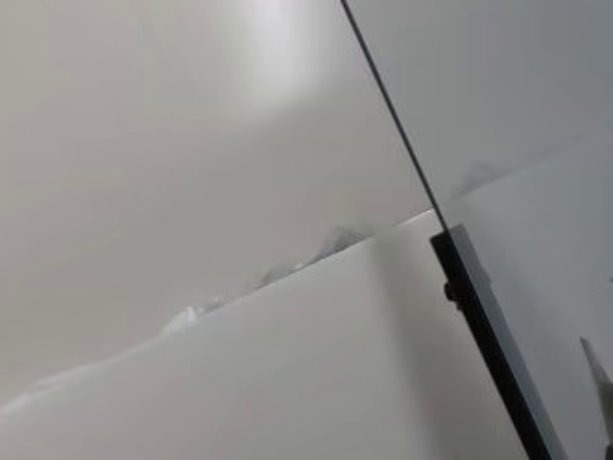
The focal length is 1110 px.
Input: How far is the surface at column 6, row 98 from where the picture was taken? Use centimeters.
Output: 134.7 centimeters
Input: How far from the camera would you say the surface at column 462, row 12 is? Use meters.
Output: 0.492 meters
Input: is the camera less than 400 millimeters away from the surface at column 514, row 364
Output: no
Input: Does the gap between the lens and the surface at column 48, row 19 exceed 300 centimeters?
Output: no
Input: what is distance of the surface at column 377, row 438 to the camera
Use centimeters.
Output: 103.5 centimeters
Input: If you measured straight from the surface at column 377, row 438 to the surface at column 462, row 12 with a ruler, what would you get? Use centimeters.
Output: 61.6 centimeters
